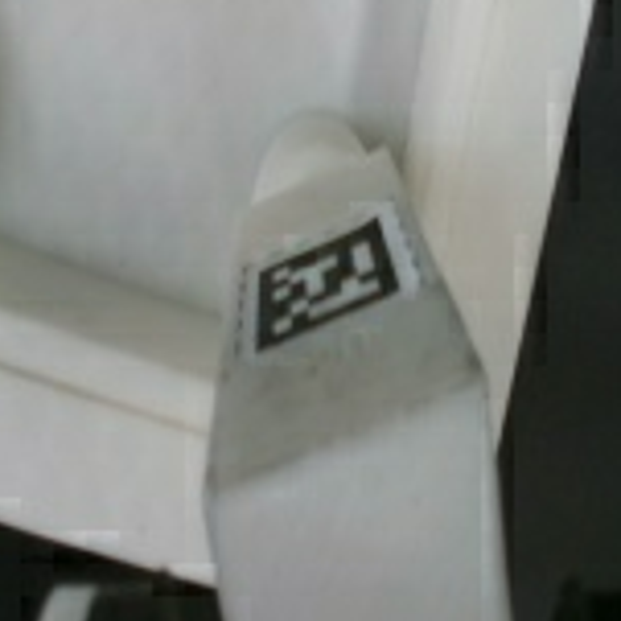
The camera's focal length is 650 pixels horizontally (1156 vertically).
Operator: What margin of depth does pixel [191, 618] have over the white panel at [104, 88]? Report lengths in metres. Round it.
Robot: Roughly 0.03 meters
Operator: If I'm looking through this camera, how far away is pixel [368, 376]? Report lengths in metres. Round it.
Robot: Roughly 0.07 meters
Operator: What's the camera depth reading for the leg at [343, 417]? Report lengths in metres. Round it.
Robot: Roughly 0.07 meters
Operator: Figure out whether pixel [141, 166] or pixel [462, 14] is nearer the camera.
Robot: Pixel [462, 14]
